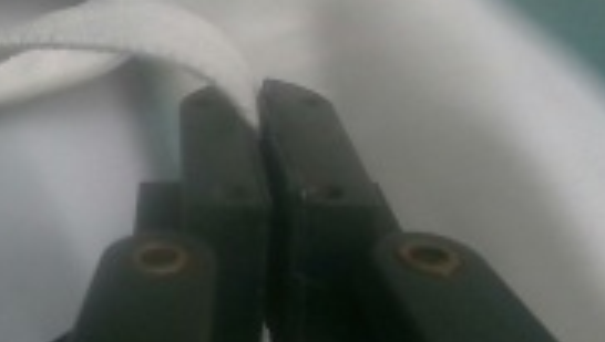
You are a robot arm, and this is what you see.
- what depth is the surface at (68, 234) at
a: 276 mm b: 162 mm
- b: 162 mm
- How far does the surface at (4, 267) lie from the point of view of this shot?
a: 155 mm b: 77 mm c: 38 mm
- a: 155 mm
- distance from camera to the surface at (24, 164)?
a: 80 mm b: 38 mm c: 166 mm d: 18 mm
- c: 166 mm
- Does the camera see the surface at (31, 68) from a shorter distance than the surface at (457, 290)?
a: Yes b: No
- b: No
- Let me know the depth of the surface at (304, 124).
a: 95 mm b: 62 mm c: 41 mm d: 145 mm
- a: 95 mm
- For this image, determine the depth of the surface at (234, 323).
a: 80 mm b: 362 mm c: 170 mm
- a: 80 mm
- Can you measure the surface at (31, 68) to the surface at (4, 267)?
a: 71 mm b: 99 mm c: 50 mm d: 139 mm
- c: 50 mm
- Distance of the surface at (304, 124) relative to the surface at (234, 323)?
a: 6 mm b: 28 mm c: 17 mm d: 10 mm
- b: 28 mm
